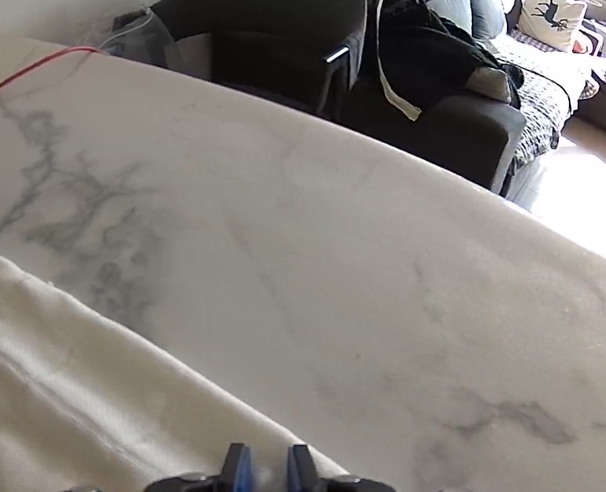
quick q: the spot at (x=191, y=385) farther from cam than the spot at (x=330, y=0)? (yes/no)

no

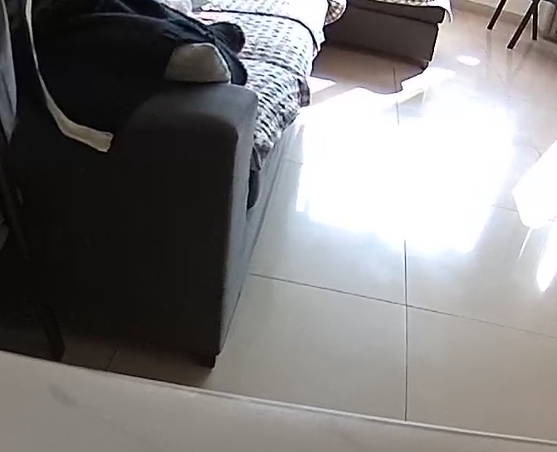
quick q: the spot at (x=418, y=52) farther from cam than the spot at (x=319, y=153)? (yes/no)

yes

